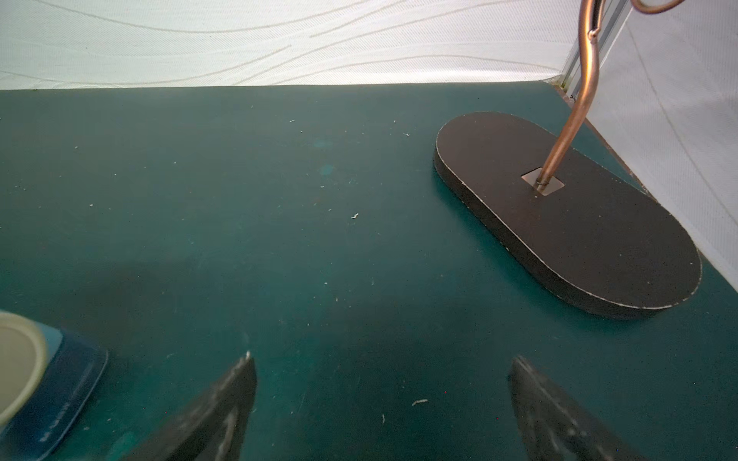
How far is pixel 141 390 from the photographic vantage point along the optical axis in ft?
0.503

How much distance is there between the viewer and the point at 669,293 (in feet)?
0.567

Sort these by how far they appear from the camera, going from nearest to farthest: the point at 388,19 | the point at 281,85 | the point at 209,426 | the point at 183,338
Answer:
the point at 209,426 → the point at 183,338 → the point at 388,19 → the point at 281,85

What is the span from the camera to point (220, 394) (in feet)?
0.276

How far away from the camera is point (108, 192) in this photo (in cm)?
25.1

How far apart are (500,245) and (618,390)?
10.6 cm

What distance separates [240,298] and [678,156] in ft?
1.429

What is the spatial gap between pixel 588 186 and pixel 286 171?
288 millimetres

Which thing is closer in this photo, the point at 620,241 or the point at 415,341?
the point at 415,341

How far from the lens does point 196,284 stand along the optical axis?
194 millimetres

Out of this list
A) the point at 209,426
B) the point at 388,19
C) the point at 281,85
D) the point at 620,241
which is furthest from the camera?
the point at 281,85

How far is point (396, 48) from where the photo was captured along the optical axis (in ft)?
1.178

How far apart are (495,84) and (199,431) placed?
1.553 ft

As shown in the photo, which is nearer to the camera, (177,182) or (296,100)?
(177,182)

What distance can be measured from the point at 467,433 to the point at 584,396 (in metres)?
0.074

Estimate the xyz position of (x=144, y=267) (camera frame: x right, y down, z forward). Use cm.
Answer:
(-17.4, 2.6, 20.2)

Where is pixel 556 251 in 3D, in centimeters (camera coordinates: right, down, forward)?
(13.9, 1.4, 19.1)

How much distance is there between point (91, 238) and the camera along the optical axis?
219 millimetres

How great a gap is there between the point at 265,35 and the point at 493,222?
14.56 inches

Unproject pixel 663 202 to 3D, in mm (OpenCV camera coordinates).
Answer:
(315, -27, 272)

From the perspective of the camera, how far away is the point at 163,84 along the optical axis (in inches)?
15.55

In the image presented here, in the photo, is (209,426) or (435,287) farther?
(435,287)

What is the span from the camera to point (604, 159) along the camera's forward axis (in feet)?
0.921
